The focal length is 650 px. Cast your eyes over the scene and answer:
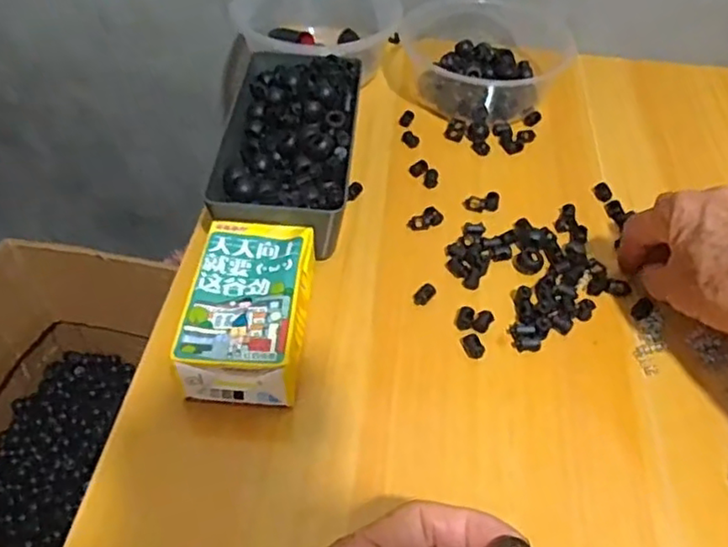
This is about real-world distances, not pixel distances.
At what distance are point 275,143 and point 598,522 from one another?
0.323m

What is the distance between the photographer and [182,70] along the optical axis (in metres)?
0.712

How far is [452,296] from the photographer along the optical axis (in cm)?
42.3

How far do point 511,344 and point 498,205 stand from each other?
12.7cm

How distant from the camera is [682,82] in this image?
0.614 metres

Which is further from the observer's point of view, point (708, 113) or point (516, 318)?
point (708, 113)

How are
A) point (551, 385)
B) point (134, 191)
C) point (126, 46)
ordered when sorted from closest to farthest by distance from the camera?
1. point (551, 385)
2. point (126, 46)
3. point (134, 191)

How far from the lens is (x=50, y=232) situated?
0.972 m

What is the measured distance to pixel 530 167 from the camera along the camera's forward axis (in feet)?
1.697

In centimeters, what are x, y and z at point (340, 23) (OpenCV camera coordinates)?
(-2.3, -24.3, 63.1)

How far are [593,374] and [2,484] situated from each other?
0.730 metres

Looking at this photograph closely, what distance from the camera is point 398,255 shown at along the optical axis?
0.447 meters

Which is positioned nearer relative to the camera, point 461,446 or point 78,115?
point 461,446

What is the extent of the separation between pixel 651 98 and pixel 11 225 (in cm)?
88.1

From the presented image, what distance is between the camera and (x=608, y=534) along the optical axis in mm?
326

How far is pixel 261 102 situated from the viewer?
49.3 centimetres

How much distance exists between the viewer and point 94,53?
70.8 cm

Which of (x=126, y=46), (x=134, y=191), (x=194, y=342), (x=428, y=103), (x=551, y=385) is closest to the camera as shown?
(x=194, y=342)

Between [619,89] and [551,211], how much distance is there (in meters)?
0.198

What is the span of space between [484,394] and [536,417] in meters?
0.032

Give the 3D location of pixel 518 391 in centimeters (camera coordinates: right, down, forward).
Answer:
(9.0, 6.9, 37.8)

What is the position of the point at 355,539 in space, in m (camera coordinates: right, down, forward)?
(-0.004, 0.106, 0.259)
